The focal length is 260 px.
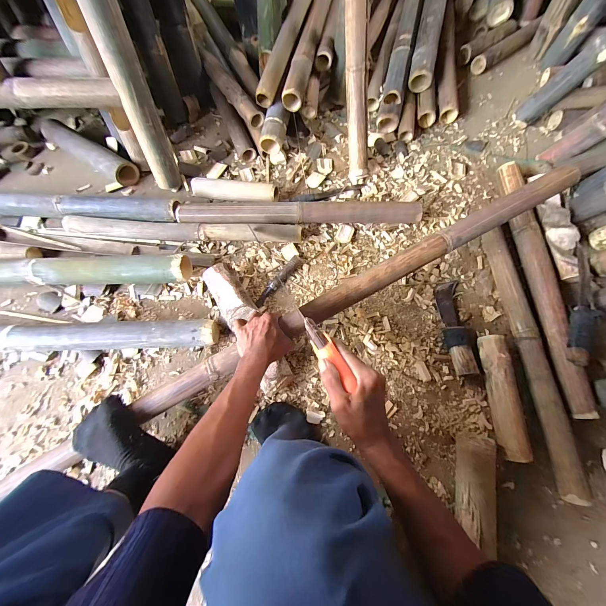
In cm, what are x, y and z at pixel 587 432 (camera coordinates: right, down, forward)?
(61.5, 28.0, 56.8)

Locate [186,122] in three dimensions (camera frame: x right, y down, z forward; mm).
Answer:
(-395, -610, 888)

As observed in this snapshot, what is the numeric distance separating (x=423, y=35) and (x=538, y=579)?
1358 mm

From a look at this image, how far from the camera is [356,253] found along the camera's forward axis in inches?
27.92

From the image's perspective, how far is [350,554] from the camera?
5.71 inches

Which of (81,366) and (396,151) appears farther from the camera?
(396,151)

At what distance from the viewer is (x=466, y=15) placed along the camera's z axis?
3.070ft

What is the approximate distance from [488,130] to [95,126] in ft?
4.196

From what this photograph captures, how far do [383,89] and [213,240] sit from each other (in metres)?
0.719

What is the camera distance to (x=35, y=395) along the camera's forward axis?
610 millimetres

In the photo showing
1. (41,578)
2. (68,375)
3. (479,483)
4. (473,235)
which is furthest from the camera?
(68,375)

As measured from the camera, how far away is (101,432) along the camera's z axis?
48.1 centimetres

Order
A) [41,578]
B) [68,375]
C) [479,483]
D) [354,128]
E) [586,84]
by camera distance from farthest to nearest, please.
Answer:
[586,84] → [354,128] → [68,375] → [479,483] → [41,578]

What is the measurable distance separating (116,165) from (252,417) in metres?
0.789

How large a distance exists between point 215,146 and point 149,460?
0.882 metres

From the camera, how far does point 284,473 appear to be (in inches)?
7.02

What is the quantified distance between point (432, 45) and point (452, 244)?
68.3cm

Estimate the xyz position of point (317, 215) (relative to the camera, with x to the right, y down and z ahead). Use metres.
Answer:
(0.038, -0.234, 0.698)

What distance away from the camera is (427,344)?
63.0cm

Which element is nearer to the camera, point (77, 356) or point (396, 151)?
point (77, 356)

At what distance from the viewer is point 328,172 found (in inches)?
31.24

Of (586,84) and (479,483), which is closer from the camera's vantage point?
(479,483)

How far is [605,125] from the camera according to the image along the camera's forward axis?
627mm
